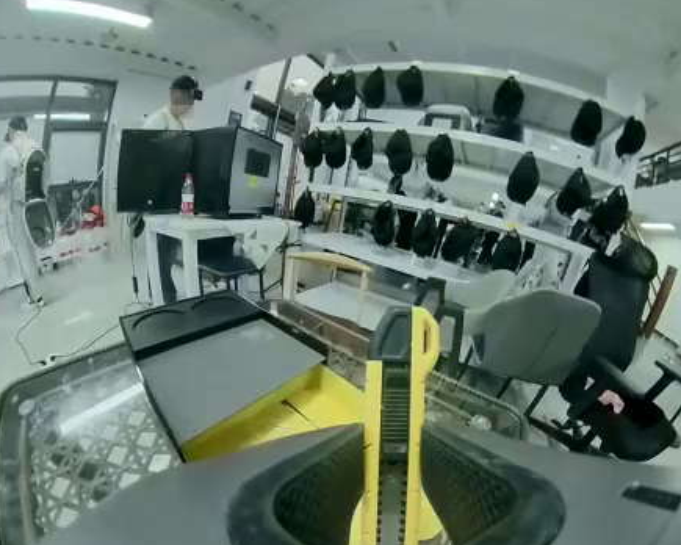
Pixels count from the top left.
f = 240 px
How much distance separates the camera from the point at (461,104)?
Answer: 1416 mm.
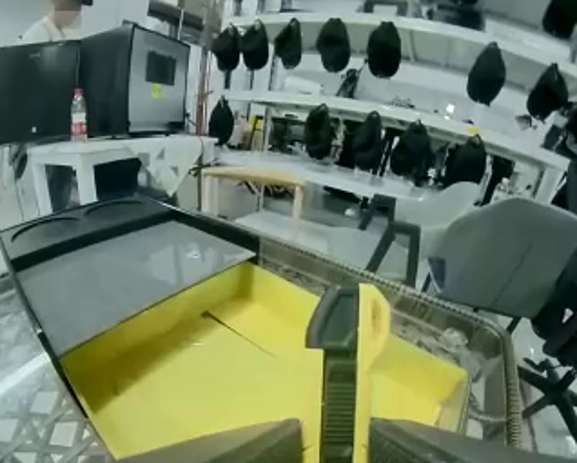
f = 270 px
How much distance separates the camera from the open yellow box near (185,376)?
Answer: 193 mm.
